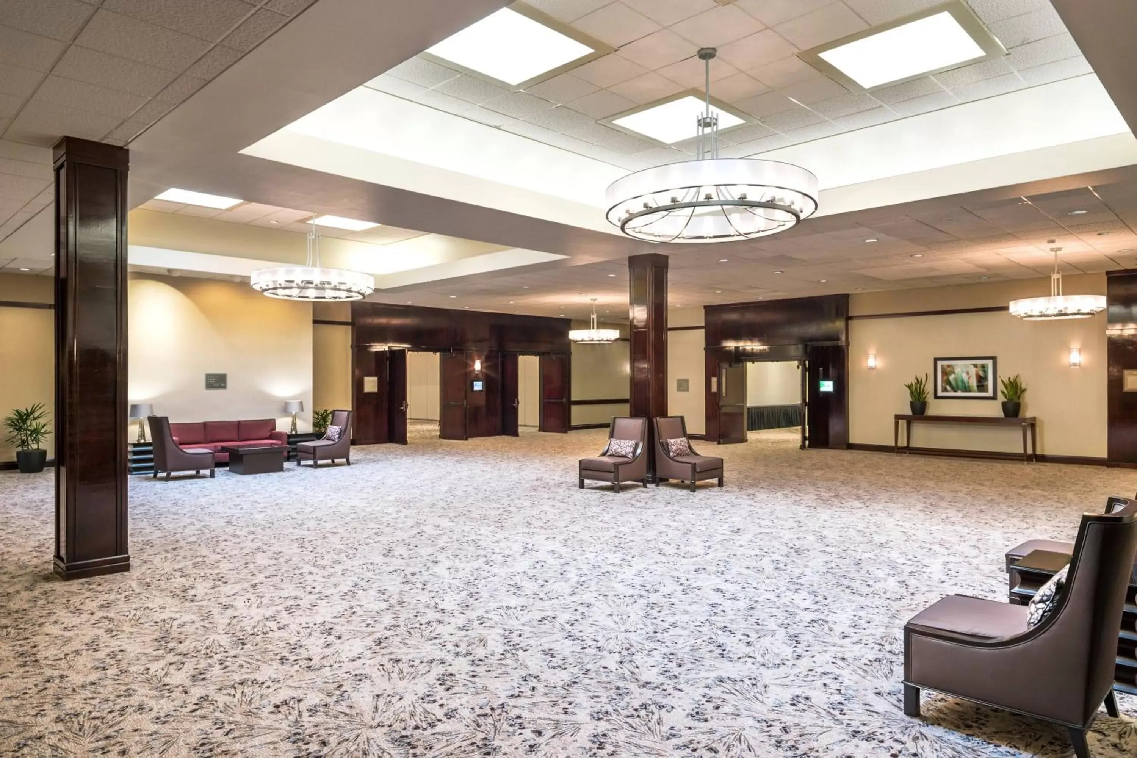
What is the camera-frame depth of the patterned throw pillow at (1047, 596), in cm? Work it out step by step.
Edges: (1069, 563), (1027, 628)
Actual size parallel to the image plane ≈ 32.8 cm
Size in the image = √((1069 - 1027)² + (628 - 563)²) = 77 px
Focal length ≈ 710 px
Depth = focal length · actual size / size in the image = 710 · 32.8 / 77 = 302.4 cm
